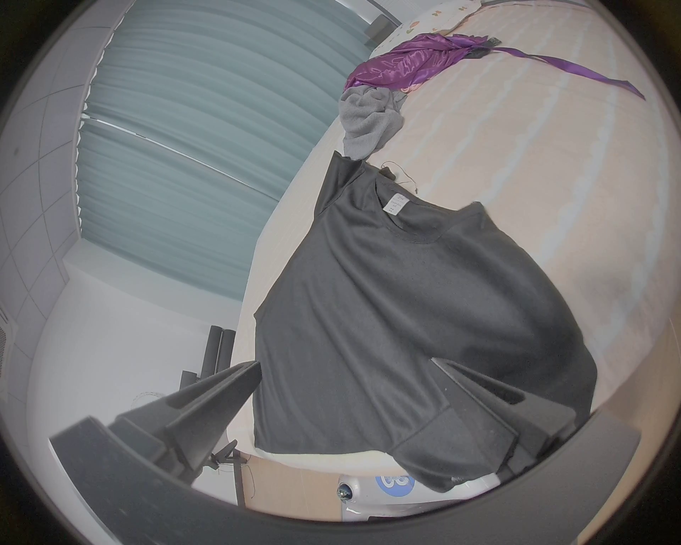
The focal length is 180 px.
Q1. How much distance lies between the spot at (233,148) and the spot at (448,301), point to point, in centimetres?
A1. Roughly 178.7 cm.

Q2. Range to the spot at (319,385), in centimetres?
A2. Roughly 23.4 cm.

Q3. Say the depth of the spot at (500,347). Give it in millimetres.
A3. Roughly 97 mm.

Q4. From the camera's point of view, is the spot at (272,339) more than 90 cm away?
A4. Nope.

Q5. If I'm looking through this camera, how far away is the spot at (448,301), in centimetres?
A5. Roughly 14.2 cm.

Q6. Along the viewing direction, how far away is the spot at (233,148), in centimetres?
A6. Roughly 120.9 cm.

